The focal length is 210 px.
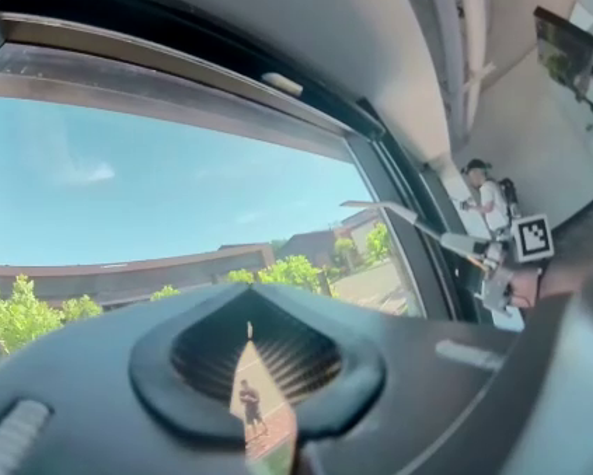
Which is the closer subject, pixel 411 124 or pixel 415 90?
pixel 415 90

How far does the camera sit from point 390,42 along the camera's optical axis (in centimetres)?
39.0

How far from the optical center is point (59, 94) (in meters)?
0.110

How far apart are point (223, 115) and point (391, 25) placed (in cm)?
45.9

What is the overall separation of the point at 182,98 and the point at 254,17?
19.9cm

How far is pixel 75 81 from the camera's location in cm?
12.0

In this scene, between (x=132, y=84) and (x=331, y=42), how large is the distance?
1.351ft

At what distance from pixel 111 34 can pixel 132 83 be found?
100mm

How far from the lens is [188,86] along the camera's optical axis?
24.2 cm

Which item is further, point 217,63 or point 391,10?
point 391,10

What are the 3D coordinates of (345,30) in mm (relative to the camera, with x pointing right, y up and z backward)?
(133, 421, -322)

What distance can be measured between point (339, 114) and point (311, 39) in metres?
0.169

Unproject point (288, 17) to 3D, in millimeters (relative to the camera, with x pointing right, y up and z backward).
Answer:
(9, 386, -256)

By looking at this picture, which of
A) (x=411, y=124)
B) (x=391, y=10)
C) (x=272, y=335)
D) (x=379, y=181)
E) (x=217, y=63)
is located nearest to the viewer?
(x=272, y=335)

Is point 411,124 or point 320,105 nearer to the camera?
point 320,105

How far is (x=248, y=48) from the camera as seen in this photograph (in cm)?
19.3

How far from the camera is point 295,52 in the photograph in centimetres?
33.8

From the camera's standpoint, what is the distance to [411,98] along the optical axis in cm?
67.4

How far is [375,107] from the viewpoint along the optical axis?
25.52 inches

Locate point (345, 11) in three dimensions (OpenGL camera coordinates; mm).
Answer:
(129, 425, -278)

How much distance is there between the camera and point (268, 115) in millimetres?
376

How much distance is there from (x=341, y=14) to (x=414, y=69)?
14.72 inches

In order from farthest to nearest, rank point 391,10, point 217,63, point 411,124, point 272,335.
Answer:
point 411,124 > point 391,10 > point 217,63 > point 272,335
